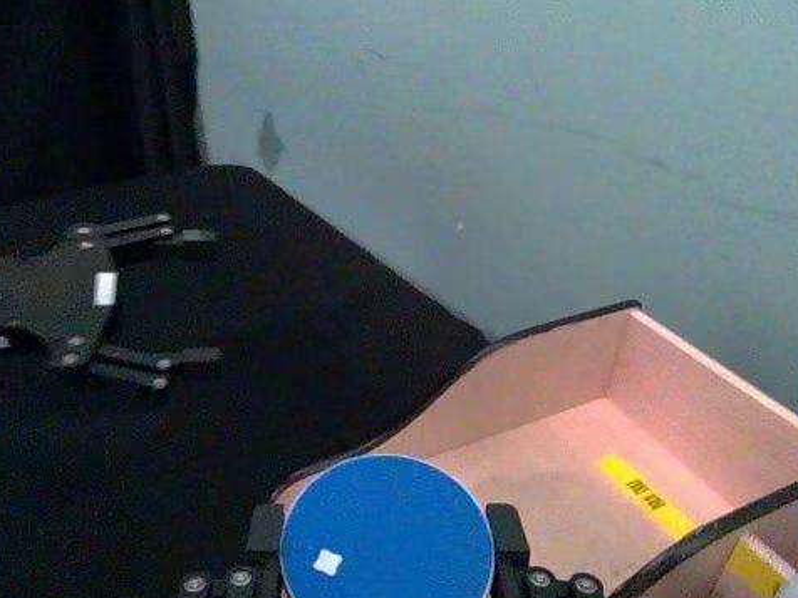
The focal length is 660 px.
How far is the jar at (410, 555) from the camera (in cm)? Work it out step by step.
True span ≈ 4.6 cm
Opposite edges: (280, 555), (493, 555)
Apparent span = 493 - 280 = 213 px
Distance from the camera = focal length × true span / apparent span = 660 × 4.6 / 213 = 14.3 cm
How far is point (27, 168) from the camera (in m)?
0.890
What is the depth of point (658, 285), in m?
0.383
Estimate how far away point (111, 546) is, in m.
0.361
